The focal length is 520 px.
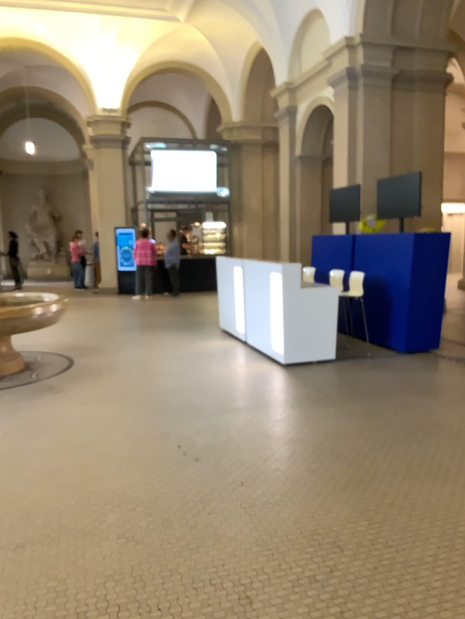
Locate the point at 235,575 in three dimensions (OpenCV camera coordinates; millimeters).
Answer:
(6, 1151, 2242)

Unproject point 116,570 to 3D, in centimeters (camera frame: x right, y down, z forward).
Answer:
(-51, 115, 229)

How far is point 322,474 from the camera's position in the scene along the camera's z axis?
3166 mm

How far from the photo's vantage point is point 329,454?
3.44 m

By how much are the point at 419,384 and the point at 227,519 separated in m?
2.84

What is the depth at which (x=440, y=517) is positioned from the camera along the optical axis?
8.72ft

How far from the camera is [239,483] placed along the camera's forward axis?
3.07 meters

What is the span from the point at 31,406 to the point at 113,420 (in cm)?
91

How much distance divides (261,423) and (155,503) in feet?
4.48

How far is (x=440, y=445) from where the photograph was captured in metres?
3.55

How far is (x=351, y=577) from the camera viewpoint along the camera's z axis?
2.20 metres

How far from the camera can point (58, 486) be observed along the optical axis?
10.2ft

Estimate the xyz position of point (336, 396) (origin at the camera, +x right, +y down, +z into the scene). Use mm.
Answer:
(919, 793, 4656)

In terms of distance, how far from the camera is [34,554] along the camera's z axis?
2.44 meters

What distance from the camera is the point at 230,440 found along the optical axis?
12.3ft

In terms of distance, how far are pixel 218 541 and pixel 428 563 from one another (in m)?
0.95
